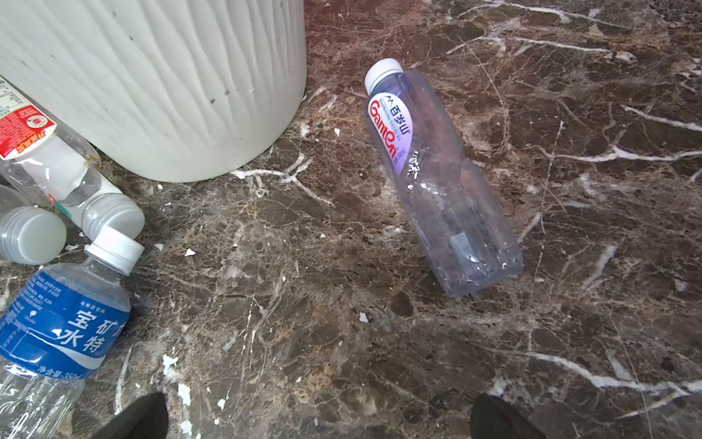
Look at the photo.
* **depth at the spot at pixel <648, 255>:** 10.1 inches
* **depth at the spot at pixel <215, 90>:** 7.7 inches
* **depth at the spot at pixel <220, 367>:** 8.5 inches
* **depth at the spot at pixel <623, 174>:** 11.1 inches
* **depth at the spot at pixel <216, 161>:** 9.9 inches
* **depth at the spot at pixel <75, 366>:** 6.9 inches
